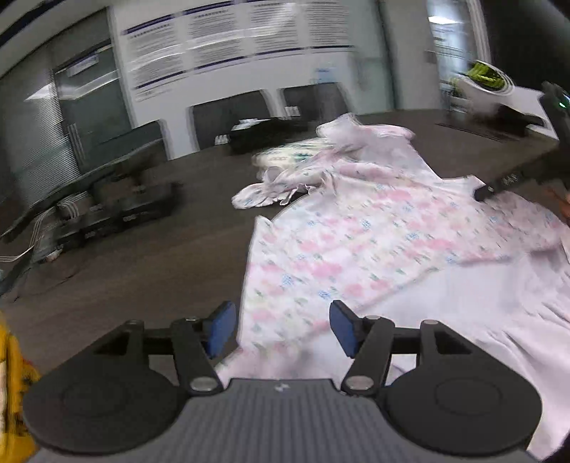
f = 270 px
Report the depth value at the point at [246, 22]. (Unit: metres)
2.203 metres
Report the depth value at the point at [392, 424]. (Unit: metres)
0.043 metres
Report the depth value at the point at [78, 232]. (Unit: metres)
0.406 metres
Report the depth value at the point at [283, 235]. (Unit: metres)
0.298 metres
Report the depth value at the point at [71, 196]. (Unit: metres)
0.403 metres
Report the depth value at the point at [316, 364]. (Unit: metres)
0.161 metres
